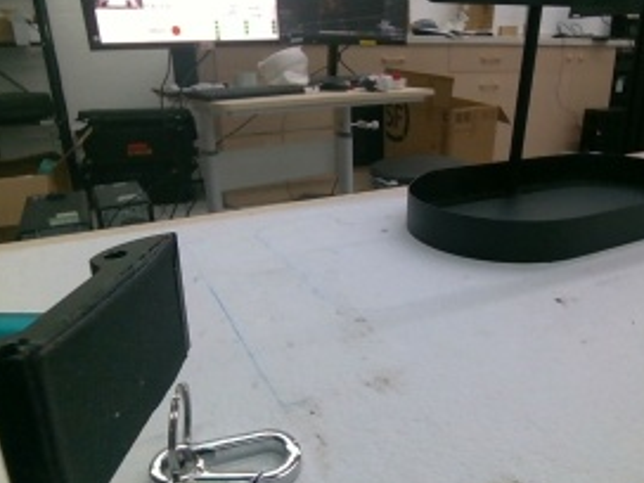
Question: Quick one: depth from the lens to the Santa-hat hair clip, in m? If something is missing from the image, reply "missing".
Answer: missing

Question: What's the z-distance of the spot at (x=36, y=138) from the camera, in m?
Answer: 2.79 meters

